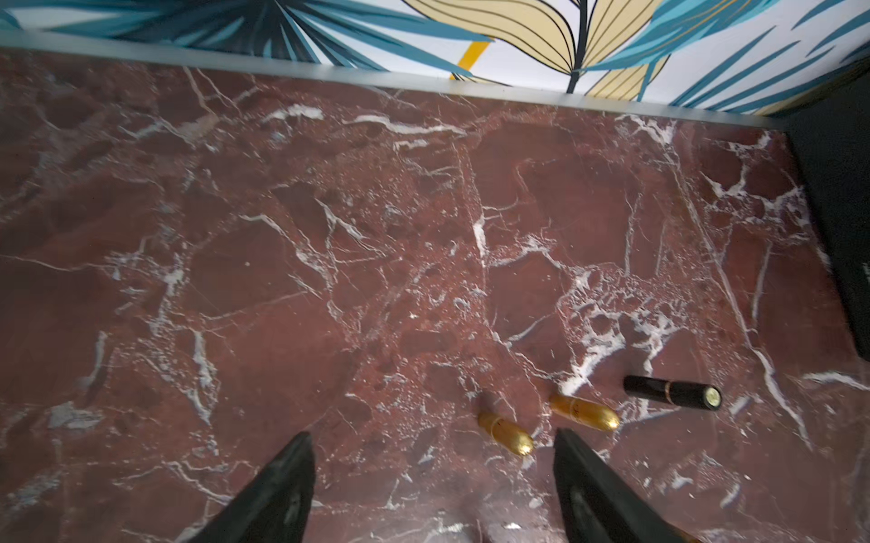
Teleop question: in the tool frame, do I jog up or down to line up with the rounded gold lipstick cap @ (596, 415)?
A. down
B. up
A

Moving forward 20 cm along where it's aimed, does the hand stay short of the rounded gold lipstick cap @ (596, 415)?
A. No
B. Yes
A

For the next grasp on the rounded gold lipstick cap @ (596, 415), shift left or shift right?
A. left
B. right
B

